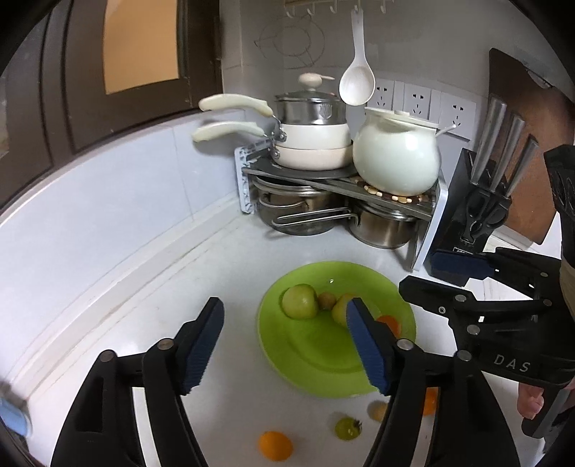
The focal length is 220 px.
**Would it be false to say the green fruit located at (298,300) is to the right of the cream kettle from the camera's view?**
yes

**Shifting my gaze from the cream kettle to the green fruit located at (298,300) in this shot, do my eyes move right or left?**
left

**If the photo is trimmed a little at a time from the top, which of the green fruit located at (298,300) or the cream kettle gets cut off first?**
the cream kettle

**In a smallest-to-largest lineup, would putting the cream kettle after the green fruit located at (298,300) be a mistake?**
no

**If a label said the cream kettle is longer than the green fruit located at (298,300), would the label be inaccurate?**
no

